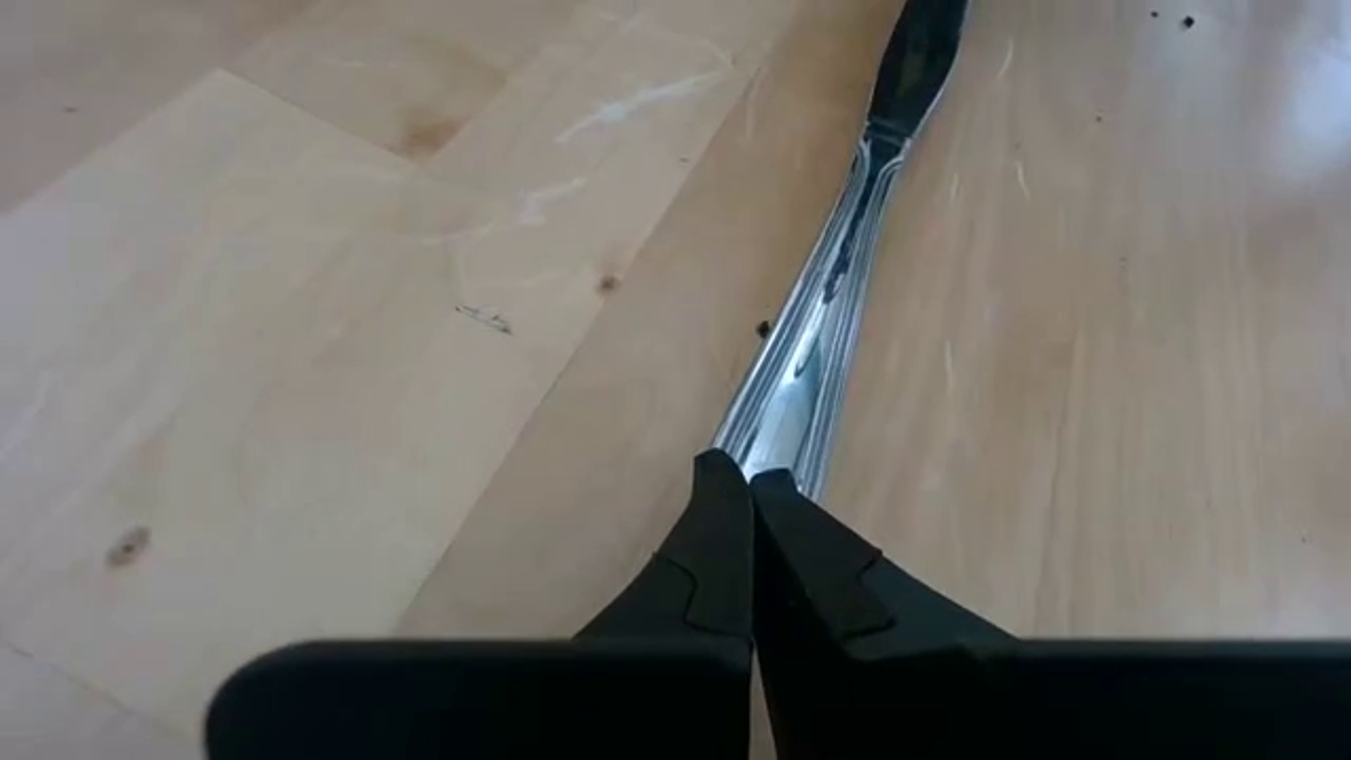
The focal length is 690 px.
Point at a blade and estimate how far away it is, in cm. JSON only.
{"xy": [921, 49], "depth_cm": 16.3}
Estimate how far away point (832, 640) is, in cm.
6.0
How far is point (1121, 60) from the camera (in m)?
0.19
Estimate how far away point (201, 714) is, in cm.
8.1
